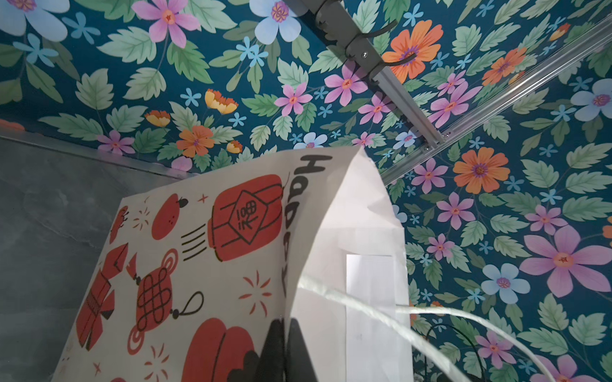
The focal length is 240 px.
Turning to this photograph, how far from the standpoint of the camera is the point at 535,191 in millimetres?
607

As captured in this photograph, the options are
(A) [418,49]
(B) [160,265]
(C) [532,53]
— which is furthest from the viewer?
(C) [532,53]

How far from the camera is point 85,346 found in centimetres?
16.6

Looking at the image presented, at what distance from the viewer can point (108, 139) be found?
39.9cm

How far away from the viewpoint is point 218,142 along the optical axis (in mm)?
493

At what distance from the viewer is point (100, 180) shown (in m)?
0.367

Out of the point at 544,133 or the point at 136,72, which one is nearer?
the point at 136,72

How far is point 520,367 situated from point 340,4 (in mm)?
792

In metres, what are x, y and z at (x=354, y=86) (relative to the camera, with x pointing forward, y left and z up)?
(0.502, -0.095, 0.199)

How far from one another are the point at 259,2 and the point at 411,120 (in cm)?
41.4

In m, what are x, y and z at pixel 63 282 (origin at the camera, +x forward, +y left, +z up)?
(0.276, 0.310, -0.110)

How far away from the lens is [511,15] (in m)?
0.474

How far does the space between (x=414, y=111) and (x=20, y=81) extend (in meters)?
0.684

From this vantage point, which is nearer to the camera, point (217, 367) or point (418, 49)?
point (217, 367)

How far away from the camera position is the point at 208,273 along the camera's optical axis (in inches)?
5.19

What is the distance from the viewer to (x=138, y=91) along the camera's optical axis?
14.14 inches

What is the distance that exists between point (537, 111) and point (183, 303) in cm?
83.5

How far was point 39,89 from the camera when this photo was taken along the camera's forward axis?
306mm

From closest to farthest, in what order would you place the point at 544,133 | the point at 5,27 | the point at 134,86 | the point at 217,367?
the point at 217,367 → the point at 5,27 → the point at 134,86 → the point at 544,133

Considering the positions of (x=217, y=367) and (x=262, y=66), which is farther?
(x=262, y=66)

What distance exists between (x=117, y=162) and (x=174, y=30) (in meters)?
0.248

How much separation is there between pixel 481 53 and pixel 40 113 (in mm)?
795

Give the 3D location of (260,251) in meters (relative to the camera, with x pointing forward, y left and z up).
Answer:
(0.119, 0.024, -0.029)
